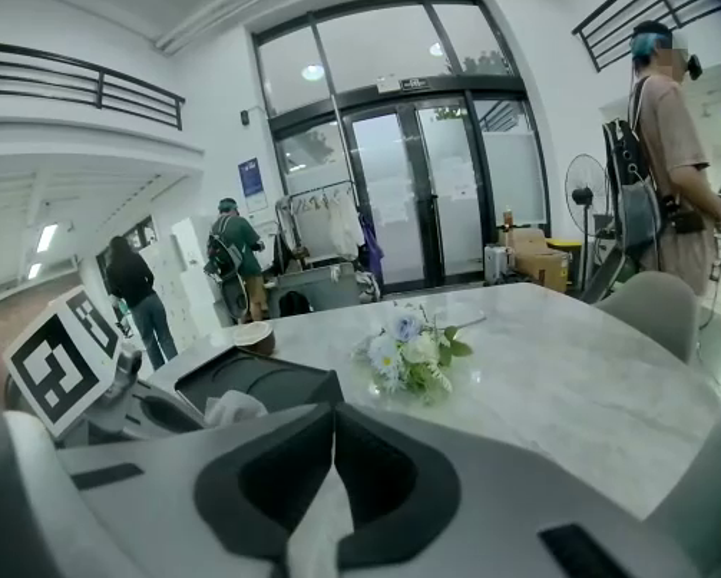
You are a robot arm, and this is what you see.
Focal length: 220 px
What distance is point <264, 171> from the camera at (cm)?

235.7

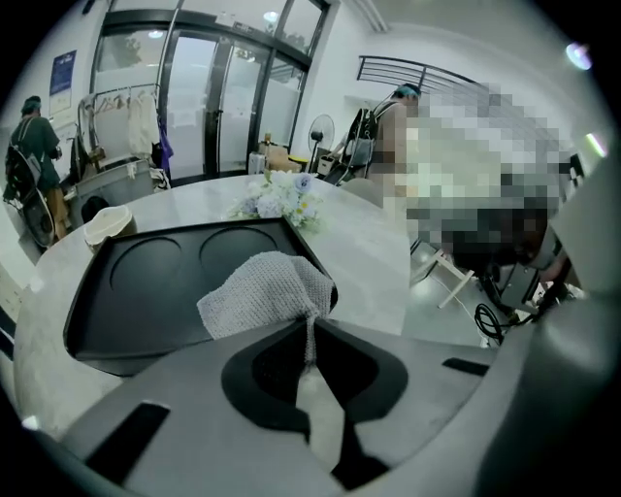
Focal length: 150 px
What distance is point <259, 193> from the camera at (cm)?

30.2

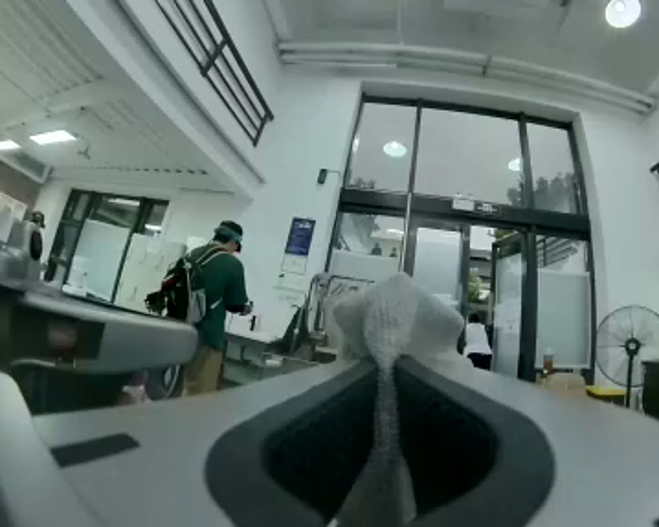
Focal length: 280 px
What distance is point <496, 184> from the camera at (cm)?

335.7

